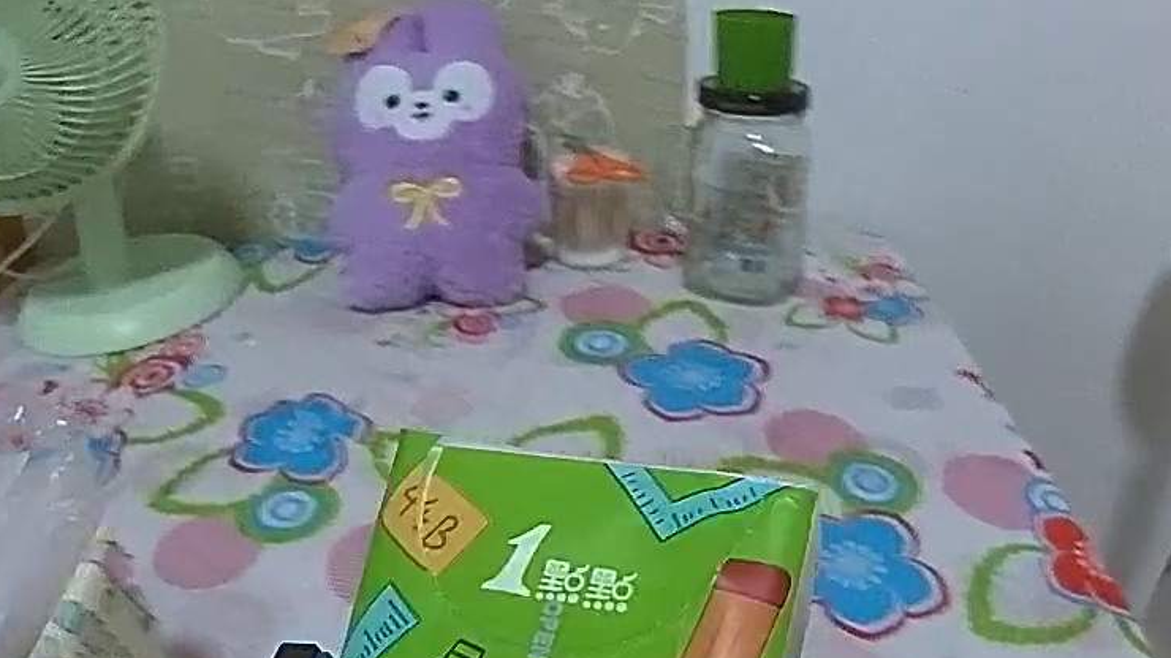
In this picture, how far from the camera is the fluffy purple plush toy? -> Its depth is about 608 millimetres.
Check whether the fluffy purple plush toy measures more than 70 millimetres from side to side. -> yes
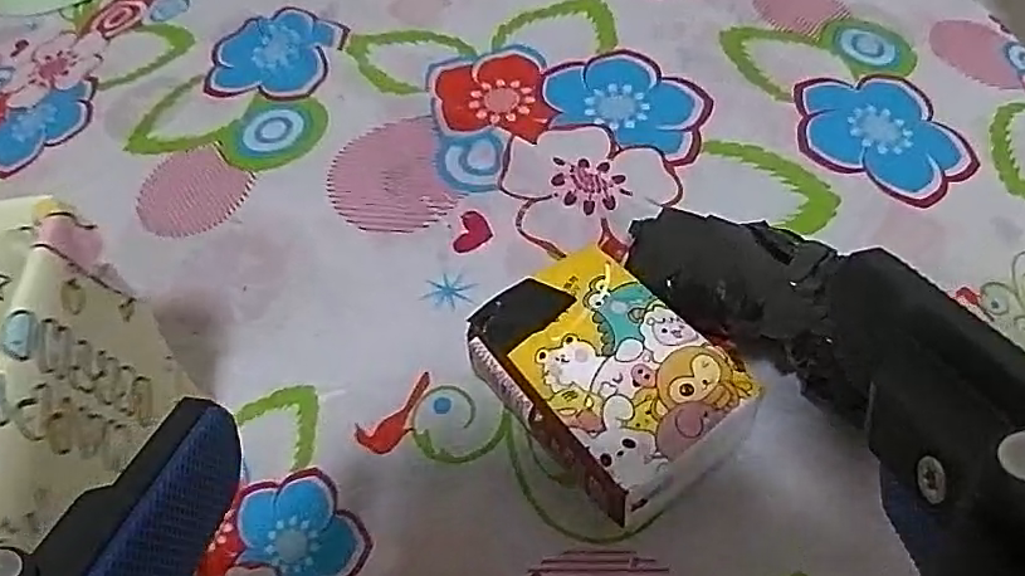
In this picture, how far from the camera is the cartoon tissue pack located at (642, 404)? -> Its depth is about 197 millimetres.
Check whether the cartoon tissue pack located at (642, 404) measures more than 30 millimetres from side to side. -> yes
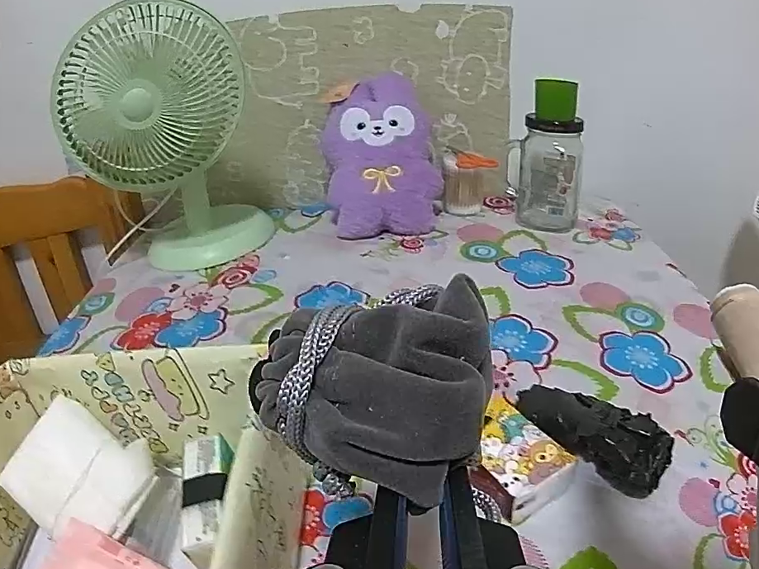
In this picture, how far from the camera is the purple plush? -> Its depth is about 571 millimetres.
Check whether the purple plush measures more than 50 millimetres from side to side. -> yes
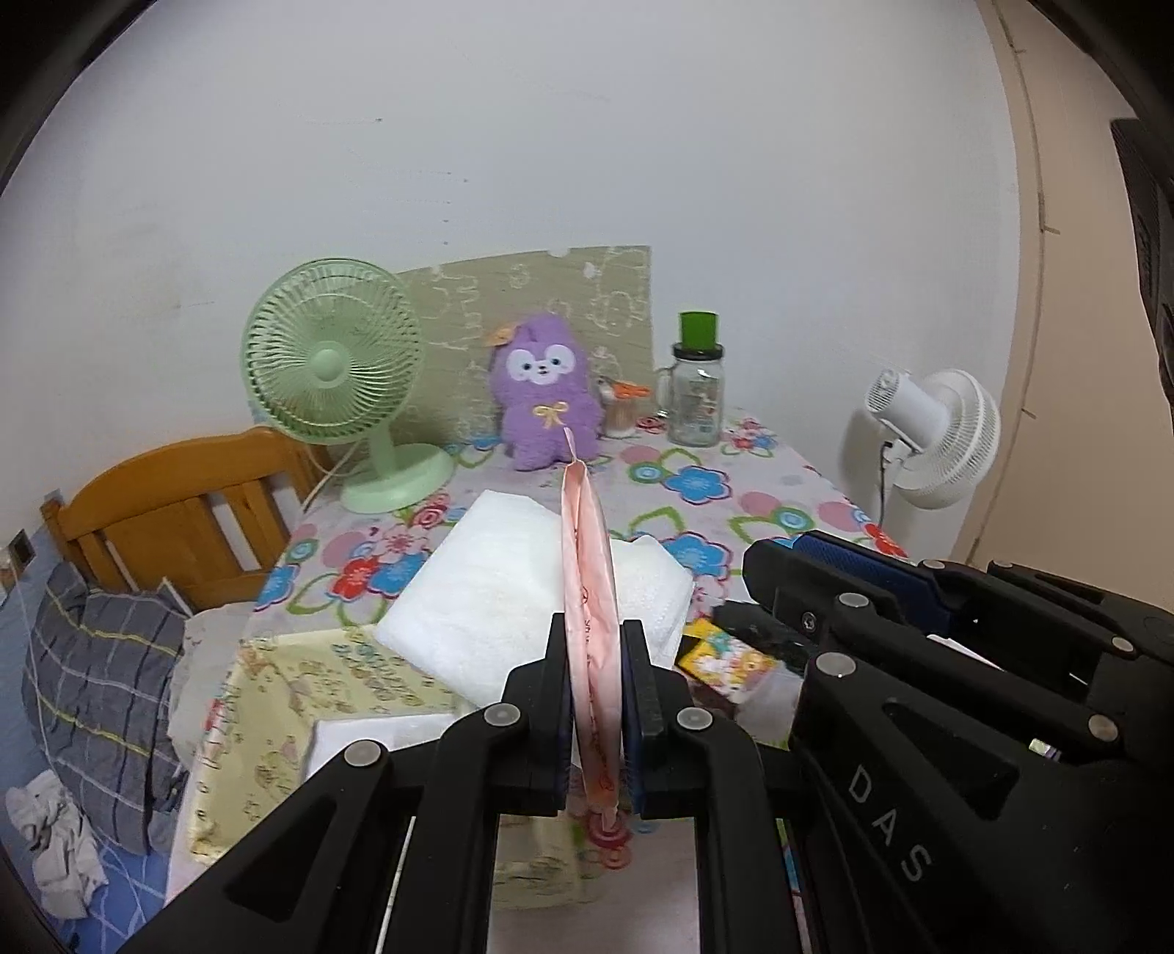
In this picture, how far from the camera is the pink packet? -> Its depth is about 103 millimetres.
